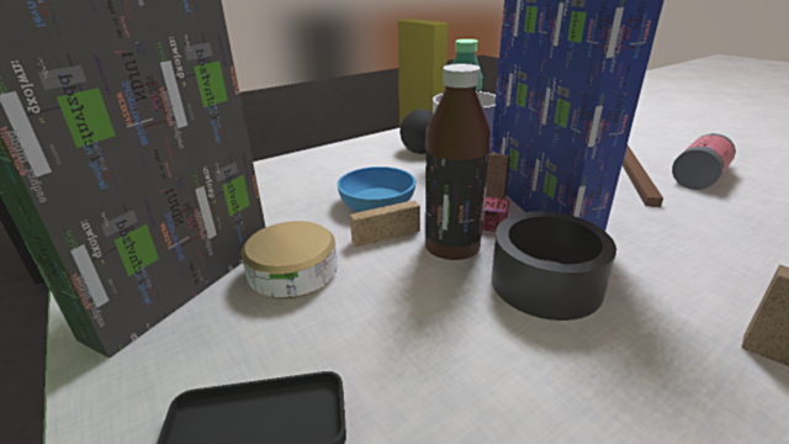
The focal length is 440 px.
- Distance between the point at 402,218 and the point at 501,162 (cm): 13.3 centimeters
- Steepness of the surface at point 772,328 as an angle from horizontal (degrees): 90°
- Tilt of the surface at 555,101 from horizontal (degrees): 90°
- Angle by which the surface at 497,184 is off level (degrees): 90°
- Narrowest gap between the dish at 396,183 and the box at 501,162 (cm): 8.3 centimeters
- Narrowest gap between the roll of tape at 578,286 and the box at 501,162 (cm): 9.5 centimeters
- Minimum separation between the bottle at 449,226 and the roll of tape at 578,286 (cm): 2.5 centimeters
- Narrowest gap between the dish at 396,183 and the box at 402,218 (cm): 2.1 centimeters
